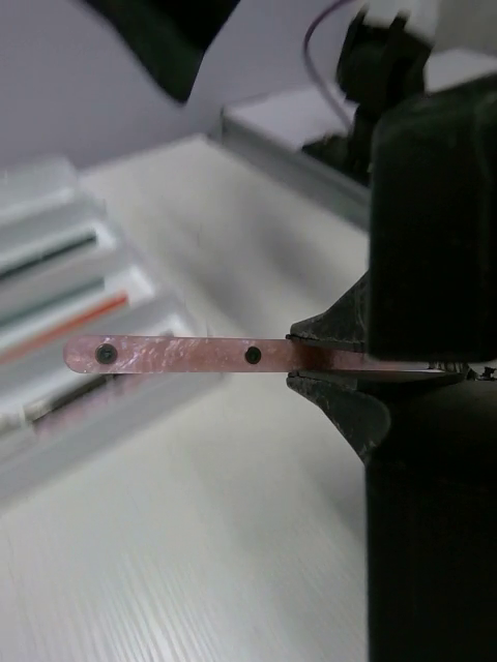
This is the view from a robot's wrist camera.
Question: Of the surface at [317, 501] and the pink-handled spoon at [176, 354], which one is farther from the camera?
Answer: The surface at [317, 501].

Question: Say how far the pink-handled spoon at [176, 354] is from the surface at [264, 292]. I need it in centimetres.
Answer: 26.1 cm.

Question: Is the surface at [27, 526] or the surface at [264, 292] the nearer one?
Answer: The surface at [27, 526].

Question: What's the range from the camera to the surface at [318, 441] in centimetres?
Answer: 27.2 cm.

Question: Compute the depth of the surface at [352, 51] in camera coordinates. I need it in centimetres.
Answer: 41.0 cm.

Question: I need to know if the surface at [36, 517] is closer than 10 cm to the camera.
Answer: No.

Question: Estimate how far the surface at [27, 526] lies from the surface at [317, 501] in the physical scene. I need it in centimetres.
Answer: 17.5 cm.

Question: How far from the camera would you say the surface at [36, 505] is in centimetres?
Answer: 24.9 cm.

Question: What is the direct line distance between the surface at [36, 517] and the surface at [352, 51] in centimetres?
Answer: 49.4 cm.

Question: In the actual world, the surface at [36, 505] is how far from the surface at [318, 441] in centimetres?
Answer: 18.3 cm.

